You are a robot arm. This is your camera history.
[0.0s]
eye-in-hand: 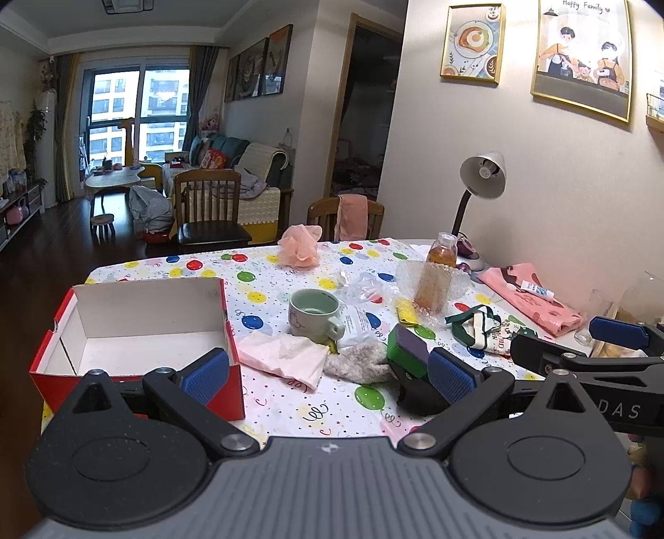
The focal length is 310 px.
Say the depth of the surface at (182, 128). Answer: The distance from the camera to the surface at (182, 128) is 4.28 meters.
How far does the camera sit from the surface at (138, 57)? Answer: The surface at (138, 57) lies at roughly 3.16 meters from the camera.
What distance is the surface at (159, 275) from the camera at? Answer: The camera is separated from the surface at (159, 275) by 0.68 meters.
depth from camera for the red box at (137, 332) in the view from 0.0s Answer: From the lens, the red box at (137, 332) in the view from 0.0s is about 0.48 meters away.
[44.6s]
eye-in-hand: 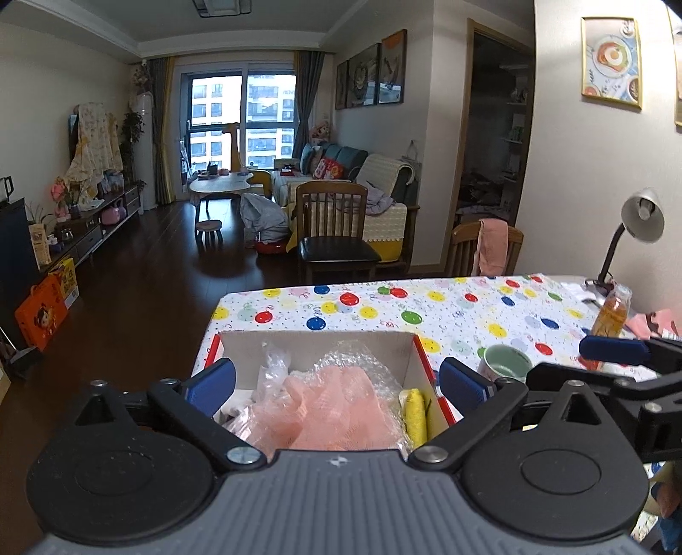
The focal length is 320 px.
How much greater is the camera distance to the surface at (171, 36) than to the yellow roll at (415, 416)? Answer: The depth of the surface at (171, 36) exceeds that of the yellow roll at (415, 416) by 2.60 meters.
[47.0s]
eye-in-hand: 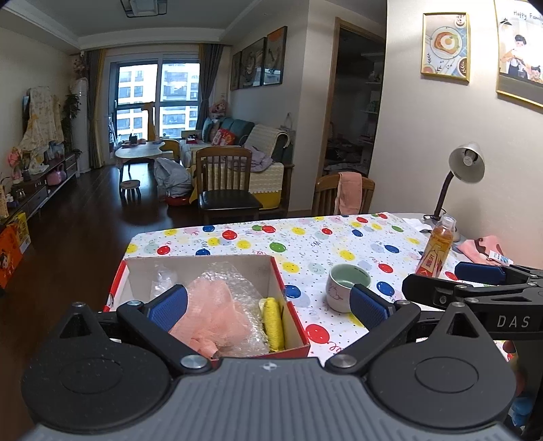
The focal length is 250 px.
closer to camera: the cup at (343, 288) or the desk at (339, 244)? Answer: The cup at (343, 288) and the desk at (339, 244) differ in depth, and the closer of them is the cup.
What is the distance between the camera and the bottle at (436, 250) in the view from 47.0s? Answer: Along the camera's viewing axis, the bottle at (436, 250) in the view from 47.0s is 0.55 meters out.
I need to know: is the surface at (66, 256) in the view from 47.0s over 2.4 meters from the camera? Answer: no
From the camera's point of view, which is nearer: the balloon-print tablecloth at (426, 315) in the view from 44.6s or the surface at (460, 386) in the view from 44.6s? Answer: Of the surface at (460, 386) in the view from 44.6s and the balloon-print tablecloth at (426, 315) in the view from 44.6s, the one nearer the lens is the surface at (460, 386) in the view from 44.6s.
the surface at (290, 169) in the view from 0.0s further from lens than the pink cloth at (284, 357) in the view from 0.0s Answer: yes
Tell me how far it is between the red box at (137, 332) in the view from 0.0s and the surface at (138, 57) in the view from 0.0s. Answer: The segment joining the red box at (137, 332) in the view from 0.0s and the surface at (138, 57) in the view from 0.0s has a length of 5.05 meters.
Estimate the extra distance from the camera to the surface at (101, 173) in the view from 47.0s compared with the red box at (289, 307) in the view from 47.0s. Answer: The surface at (101, 173) in the view from 47.0s is more remote from the camera than the red box at (289, 307) in the view from 47.0s by 3.30 meters.
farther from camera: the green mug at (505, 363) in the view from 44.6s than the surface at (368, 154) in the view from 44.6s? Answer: no
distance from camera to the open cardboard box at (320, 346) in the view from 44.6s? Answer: The open cardboard box at (320, 346) in the view from 44.6s has a depth from the camera of 0.44 meters.
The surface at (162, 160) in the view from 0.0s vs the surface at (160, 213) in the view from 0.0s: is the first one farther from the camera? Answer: yes
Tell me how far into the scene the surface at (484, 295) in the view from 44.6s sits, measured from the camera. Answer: The z-distance from the camera to the surface at (484, 295) in the view from 44.6s is 0.78 meters.
